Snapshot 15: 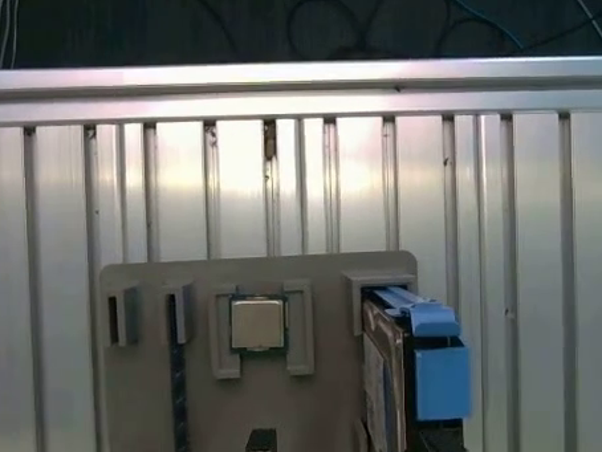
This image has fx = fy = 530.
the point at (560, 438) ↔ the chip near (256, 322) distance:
22cm
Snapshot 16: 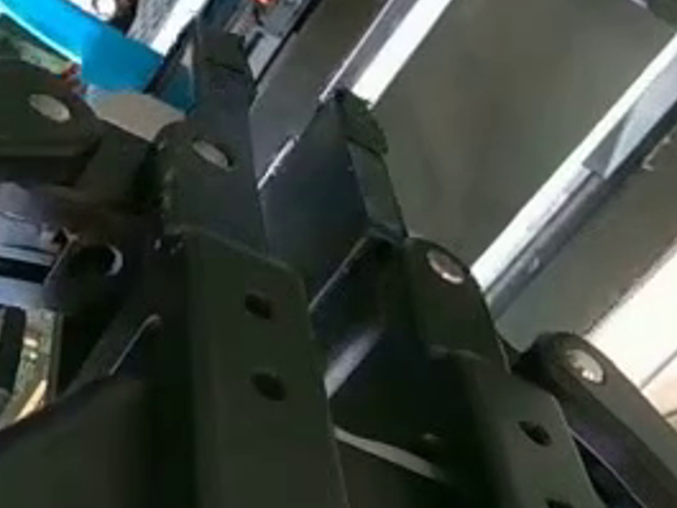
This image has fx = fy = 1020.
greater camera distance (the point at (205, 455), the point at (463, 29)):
the point at (463, 29)
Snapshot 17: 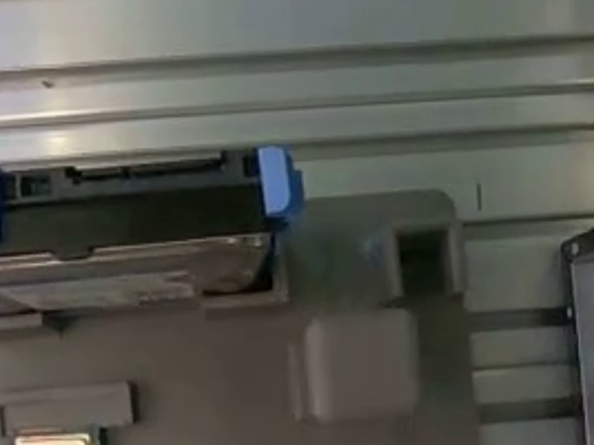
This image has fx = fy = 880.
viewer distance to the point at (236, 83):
40cm
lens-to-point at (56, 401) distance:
35cm
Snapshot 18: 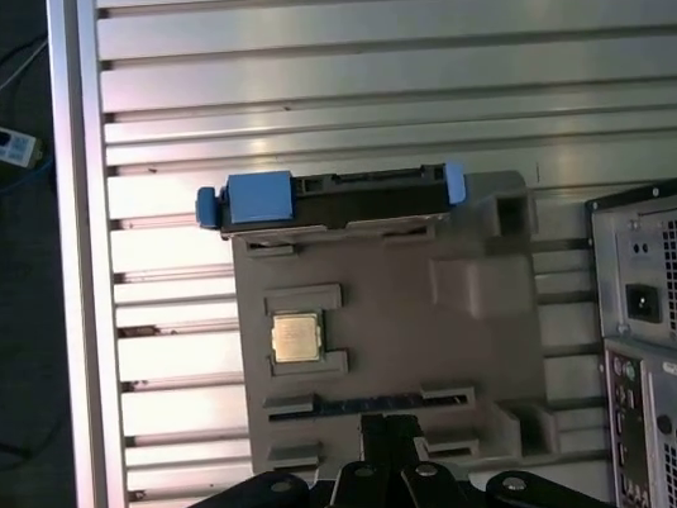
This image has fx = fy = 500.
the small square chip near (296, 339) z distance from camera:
35cm
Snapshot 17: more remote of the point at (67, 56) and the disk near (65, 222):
the point at (67, 56)
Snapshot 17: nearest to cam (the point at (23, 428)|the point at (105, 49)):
the point at (23, 428)
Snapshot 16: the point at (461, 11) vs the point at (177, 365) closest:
the point at (177, 365)
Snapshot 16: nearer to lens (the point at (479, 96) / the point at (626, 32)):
the point at (626, 32)
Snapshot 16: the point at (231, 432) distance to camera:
8cm
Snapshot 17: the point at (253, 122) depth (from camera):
39cm
